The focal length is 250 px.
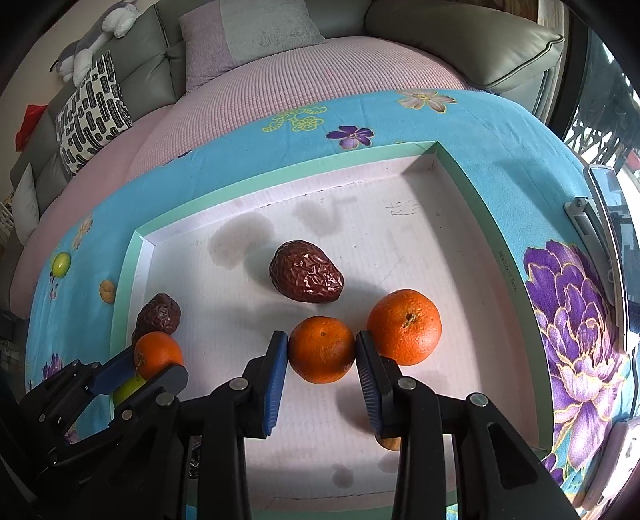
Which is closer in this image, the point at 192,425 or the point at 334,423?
the point at 192,425

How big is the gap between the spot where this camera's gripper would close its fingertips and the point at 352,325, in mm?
25

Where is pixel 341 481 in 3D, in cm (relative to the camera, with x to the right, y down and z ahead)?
(1.3, 12.0, 10.6)

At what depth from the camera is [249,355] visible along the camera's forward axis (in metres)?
0.149

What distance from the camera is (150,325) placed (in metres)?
0.145

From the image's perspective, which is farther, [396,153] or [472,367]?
[396,153]

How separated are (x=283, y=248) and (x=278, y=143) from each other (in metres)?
0.162

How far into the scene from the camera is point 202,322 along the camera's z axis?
166mm

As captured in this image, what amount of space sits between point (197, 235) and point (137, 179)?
24.4cm

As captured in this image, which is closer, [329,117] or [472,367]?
[472,367]

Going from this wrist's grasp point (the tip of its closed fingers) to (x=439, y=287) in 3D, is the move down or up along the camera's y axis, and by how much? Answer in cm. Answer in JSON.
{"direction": "up", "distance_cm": 2.9}

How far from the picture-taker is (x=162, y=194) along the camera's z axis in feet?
0.842

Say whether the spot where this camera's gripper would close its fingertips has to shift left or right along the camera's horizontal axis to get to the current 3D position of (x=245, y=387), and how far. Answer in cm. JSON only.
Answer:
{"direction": "left", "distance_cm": 2.7}

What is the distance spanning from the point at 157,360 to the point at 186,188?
0.208 m

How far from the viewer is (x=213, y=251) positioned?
0.191 m

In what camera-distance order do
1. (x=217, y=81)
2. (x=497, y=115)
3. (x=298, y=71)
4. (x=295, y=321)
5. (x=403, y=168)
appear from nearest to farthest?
(x=295, y=321)
(x=403, y=168)
(x=497, y=115)
(x=298, y=71)
(x=217, y=81)

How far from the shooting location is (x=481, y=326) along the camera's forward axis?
12.5cm

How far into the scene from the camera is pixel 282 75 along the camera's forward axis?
34.1 centimetres

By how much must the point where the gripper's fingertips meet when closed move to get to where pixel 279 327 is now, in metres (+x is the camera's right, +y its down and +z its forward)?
(-0.026, -0.003, 0.024)

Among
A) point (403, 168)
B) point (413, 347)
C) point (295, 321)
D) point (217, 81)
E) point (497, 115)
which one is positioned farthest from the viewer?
point (217, 81)

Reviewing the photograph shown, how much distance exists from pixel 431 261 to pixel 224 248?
157mm

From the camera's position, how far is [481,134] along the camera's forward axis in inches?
7.60

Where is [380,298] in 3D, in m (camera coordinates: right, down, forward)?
(0.038, 0.014, 0.148)

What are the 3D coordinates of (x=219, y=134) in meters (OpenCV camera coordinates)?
(-0.158, -0.222, 0.319)

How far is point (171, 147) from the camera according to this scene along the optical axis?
338mm

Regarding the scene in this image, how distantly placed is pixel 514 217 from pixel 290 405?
8.42 inches

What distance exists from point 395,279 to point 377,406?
0.092 meters
